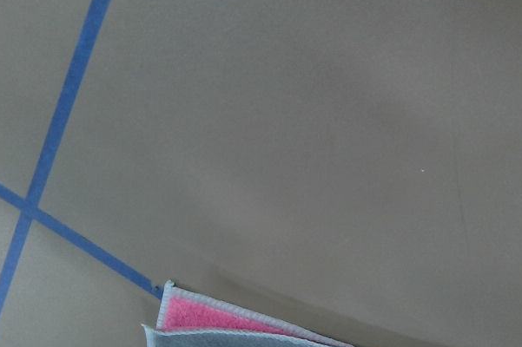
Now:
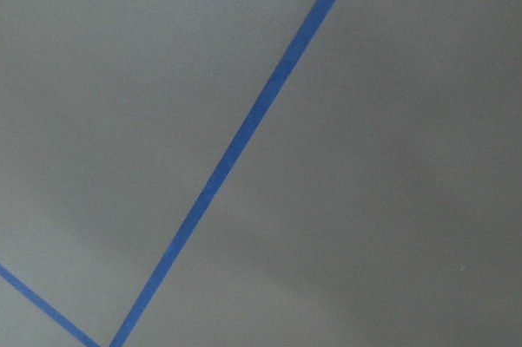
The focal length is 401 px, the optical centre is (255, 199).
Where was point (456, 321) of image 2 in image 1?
[452, 72]
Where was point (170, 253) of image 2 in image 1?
[84, 47]
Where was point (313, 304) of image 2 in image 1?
[272, 83]
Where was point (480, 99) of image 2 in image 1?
out of view
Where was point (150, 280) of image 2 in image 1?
[64, 92]
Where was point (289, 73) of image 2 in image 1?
out of view
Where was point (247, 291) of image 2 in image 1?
[187, 82]
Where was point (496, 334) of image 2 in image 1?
[503, 80]
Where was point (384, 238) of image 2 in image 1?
out of view
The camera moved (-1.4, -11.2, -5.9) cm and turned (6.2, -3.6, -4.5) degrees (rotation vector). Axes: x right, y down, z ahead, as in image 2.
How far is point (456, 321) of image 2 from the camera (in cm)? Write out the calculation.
Match in image 1: (452, 72)
Lens distortion: small
Corrected for the turn = (452, 72) rotated by (-6.2, 3.6, 4.5) degrees = (486, 132)
Parallax in y = 132 - 321 = -189 px
Pixels from centre = 132 - 199 = -67 px
Depth = (focal length · move down - pixels from centre · move ahead) / parallax = (401 · (-11.2) - (-67) · (-5.9)) / (-189) = (-4491.2 - 395.3) / (-189) = -4886.5 / (-189) = 25.9 cm
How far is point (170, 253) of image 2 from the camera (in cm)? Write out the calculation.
Match in image 1: (84, 47)
Lens distortion: small
Corrected for the turn = (84, 47) rotated by (-6.2, 3.6, 4.5) degrees = (128, 87)
Parallax in y = 87 - 253 = -166 px
Pixels from centre = 87 - 199 = -112 px
Depth = (focal length · move down - pixels from centre · move ahead) / parallax = (401 · (-11.2) - (-112) · (-5.9)) / (-166) = (-4491.2 - 660.8) / (-166) = -5152 / (-166) = 31.0 cm
